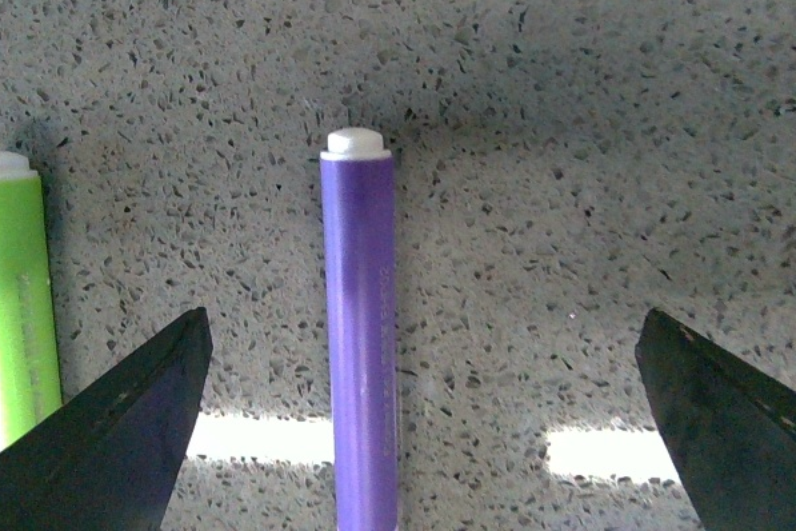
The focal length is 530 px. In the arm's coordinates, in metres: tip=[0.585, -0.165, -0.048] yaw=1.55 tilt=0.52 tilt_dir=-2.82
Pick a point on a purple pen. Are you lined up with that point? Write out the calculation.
Purple pen: at (356, 160)
Spot straight below the gripper: (425, 303)
Error right in the image ≈ -0.014 m
Error up in the image ≈ 0.033 m
Image right, in the arm's axes = (cos(yaw), sin(yaw)) = (cos(1.55), sin(1.55)) = (0.021, 1.000)
Image up, in the arm's axes = (-sin(yaw), cos(yaw)) = (-1.000, 0.021)
Move = error right × image right + error up × image up = -0.014 × (0.021, 1.000) + 0.033 × (-1.000, 0.021) = (-0.033, -0.013) m
New position = tip + move = (0.585, -0.165) + (-0.033, -0.013) = (0.552, -0.178) m
Distance to move = √((-0.033)² + (-0.013)²) = 0.035 m
Lined up (within 0.02 m)? 0.035 ≥ 0.02, so no
